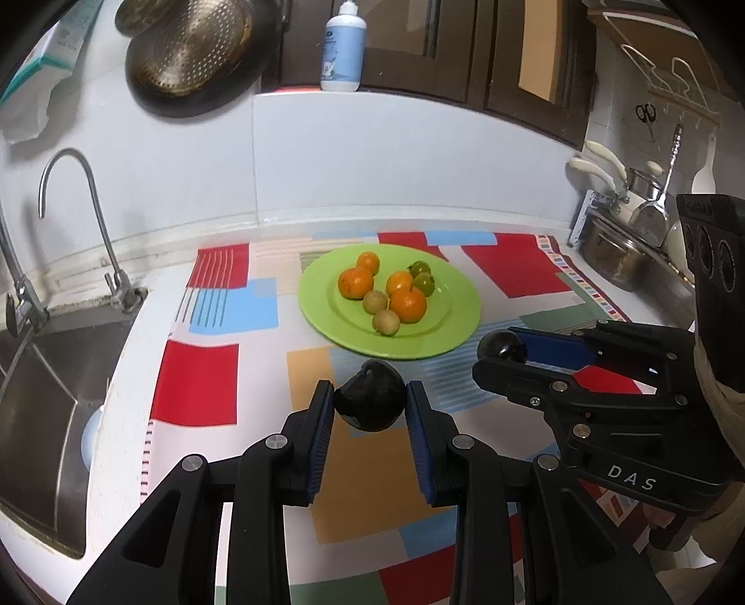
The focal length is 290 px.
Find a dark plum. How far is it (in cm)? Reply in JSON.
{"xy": [370, 396], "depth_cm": 11.1}
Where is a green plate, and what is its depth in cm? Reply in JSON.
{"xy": [461, 298], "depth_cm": 34.4}
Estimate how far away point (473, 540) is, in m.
0.043
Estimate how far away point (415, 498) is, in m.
0.177
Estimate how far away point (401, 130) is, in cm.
36.9
